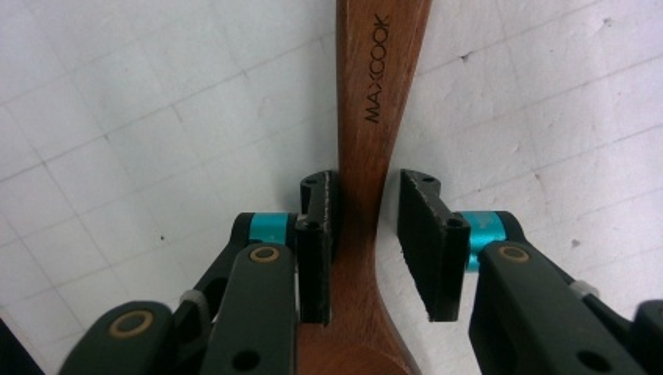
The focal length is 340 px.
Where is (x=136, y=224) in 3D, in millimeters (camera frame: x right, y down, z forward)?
(-65, 12, 112)

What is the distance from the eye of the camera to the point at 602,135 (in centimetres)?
9.9

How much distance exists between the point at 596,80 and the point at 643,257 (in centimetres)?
6.1

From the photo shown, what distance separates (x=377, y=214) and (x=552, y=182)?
58 mm

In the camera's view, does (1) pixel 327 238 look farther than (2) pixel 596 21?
No

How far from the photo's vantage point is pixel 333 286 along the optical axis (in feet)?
0.295

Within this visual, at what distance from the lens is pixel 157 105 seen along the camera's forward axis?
0.101 meters

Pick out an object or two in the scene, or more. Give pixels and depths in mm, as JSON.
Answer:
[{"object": "dark brown wooden spoon", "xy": [372, 94], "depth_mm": 77}]

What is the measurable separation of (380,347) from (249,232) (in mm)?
50

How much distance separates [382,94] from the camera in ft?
0.252

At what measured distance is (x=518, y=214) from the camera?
0.349 ft

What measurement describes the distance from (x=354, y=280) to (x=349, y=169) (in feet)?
0.097

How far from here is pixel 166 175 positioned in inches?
4.22

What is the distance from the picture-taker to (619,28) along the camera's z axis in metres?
0.091

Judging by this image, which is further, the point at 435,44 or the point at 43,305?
the point at 43,305

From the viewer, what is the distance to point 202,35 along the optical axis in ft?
0.313

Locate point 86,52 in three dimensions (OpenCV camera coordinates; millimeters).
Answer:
(-71, -39, 98)

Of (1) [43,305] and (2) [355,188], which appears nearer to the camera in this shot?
(2) [355,188]
